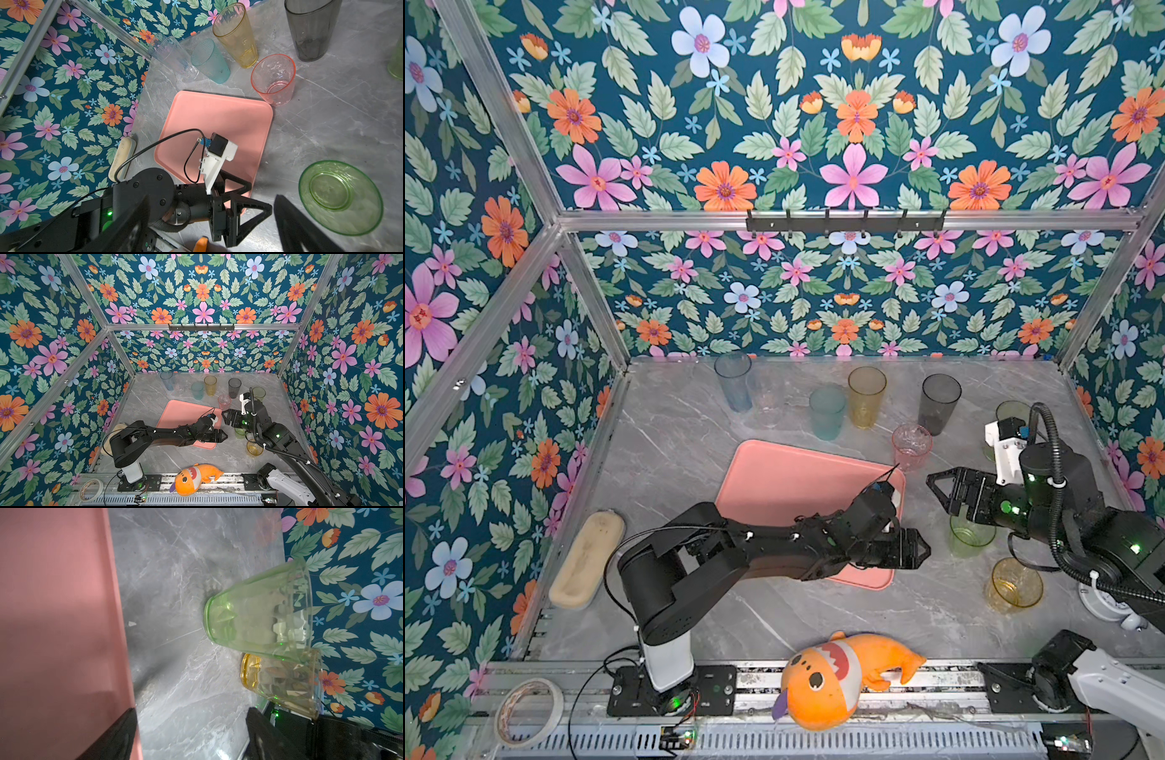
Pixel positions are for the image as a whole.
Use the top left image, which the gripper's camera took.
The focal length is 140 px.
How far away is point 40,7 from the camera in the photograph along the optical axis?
496mm

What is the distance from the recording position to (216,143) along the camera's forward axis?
0.225 meters

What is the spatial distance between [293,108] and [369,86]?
126 millimetres

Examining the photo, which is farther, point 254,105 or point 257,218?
point 254,105

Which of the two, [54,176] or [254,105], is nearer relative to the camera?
[254,105]

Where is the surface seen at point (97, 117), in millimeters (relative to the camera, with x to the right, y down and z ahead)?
(-520, -27, 669)

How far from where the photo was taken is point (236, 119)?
15.58 inches

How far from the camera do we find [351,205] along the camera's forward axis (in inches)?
9.08

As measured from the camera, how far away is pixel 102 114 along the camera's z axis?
26.89 inches

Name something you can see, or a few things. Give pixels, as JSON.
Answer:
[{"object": "clear glass", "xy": [174, 56]}]

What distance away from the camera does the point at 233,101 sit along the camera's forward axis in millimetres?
418

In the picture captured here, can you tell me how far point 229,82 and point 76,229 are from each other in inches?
17.17

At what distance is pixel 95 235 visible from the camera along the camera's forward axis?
0.184 meters

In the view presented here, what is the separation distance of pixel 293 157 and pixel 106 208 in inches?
13.49

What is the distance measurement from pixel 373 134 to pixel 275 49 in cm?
27.3

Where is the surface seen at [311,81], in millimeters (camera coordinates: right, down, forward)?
(234, -86, 318)

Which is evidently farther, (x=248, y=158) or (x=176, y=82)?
(x=176, y=82)

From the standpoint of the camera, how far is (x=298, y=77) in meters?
0.336
